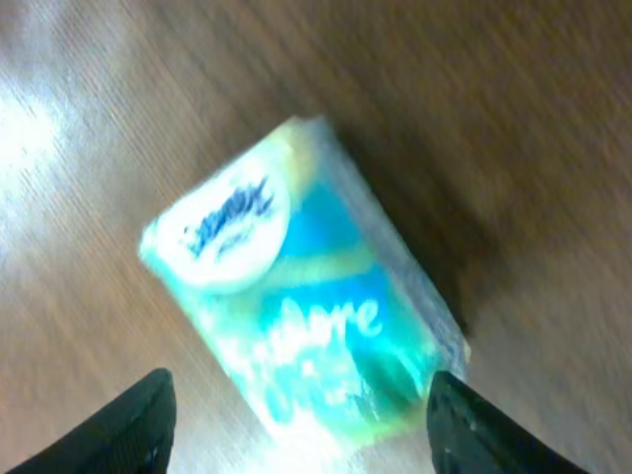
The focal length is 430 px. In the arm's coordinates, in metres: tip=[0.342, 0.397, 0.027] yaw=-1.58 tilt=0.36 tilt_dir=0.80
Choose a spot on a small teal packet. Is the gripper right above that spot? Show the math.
Small teal packet: pixel (274, 250)
Going straight down, the gripper lands at: (298, 392)
Gap right in the image ≈ -0.004 m
Gap up in the image ≈ 0.033 m
Image right, in the arm's axes = (cos(yaw), sin(yaw)) = (cos(-1.58), sin(-1.58)) = (-0.009, -1.000)
Image up, in the arm's axes = (-sin(yaw), cos(yaw)) = (1.000, -0.009)
Move = gap right × image right + gap up × image up = -0.004 × (-0.009, -1.000) + 0.033 × (1.000, -0.009) = (0.033, 0.004) m
Goal = tip + move = (0.342, 0.397) + (0.033, 0.004) = (0.375, 0.401) m
Distance to move = √(0.033² + 0.004²) = 0.033 m
Lined up (within 0.02 m)? 0.033 ≥ 0.02, so no
